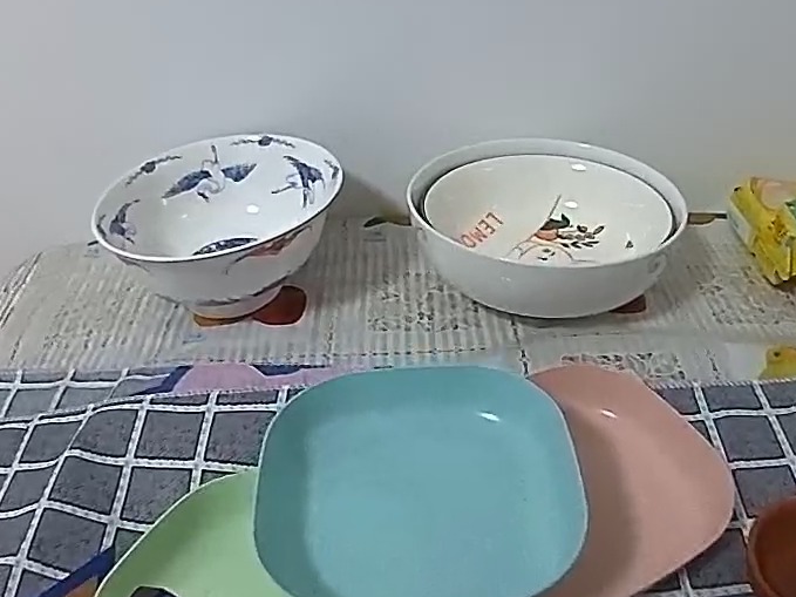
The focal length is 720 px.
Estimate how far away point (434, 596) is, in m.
0.300
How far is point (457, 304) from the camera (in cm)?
51.0
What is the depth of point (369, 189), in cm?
58.7
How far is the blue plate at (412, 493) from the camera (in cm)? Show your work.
Real size ≈ 14.5 cm
Edge pixels: (257, 495), (584, 495)
Size in pixels = 584 - 257 = 327 px
Depth = focal length × real size / size in pixels = 720 × 14.5 / 327 = 31.9 cm
